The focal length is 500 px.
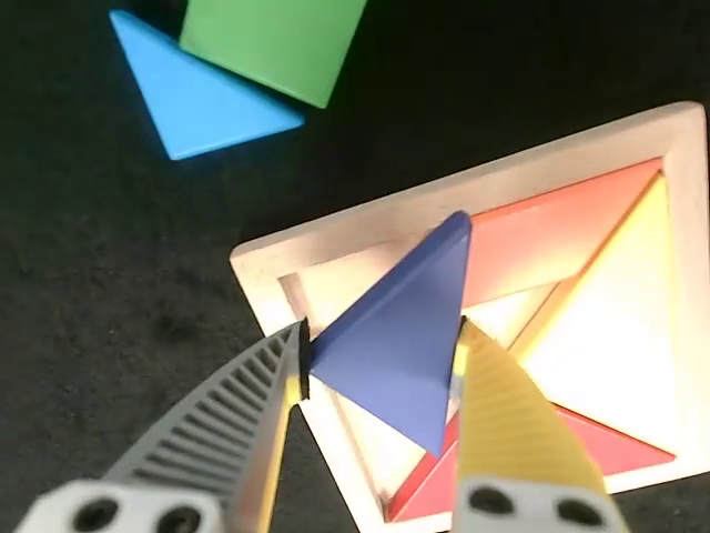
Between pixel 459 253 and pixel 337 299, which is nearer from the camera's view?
pixel 459 253

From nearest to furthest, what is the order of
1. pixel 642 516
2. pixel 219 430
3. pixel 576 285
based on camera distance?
pixel 219 430 < pixel 576 285 < pixel 642 516

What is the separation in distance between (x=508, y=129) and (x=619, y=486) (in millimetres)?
123

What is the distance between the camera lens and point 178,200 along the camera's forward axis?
0.13m

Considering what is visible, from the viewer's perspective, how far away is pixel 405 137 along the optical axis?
0.12 meters

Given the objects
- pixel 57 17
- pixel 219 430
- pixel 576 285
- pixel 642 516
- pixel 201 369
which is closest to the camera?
pixel 219 430

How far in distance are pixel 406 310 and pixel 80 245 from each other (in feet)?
0.30

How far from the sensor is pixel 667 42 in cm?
11.2

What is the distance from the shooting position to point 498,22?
0.11 m

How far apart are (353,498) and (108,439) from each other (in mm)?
85

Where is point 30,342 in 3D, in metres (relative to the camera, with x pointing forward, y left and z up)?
(0.154, 0.095, -0.025)

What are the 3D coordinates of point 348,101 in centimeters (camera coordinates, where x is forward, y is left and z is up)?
(12.0, -0.1, 3.8)

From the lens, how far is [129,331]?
151mm

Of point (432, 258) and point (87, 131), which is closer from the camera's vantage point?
point (432, 258)

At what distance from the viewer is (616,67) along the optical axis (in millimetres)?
115

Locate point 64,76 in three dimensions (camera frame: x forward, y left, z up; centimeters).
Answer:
(12.0, 6.6, 4.4)

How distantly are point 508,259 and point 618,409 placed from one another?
63mm

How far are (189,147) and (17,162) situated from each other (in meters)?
0.05

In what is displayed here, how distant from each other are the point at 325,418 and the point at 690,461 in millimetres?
118

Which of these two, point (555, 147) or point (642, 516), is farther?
point (642, 516)

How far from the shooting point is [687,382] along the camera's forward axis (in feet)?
0.49

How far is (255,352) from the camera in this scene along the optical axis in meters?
0.11

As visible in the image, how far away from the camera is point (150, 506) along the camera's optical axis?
0.07 meters
